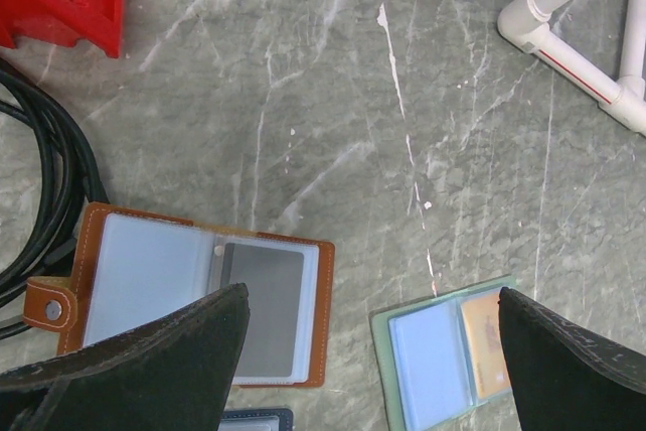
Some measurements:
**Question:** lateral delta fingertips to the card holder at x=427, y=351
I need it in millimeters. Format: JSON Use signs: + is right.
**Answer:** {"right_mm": 36}

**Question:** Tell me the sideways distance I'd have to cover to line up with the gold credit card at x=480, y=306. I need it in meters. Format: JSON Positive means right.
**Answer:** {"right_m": 0.086}

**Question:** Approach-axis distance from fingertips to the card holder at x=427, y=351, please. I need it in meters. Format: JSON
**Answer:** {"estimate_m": 0.075}

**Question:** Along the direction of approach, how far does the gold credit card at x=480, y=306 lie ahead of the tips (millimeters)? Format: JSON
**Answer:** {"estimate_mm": 121}

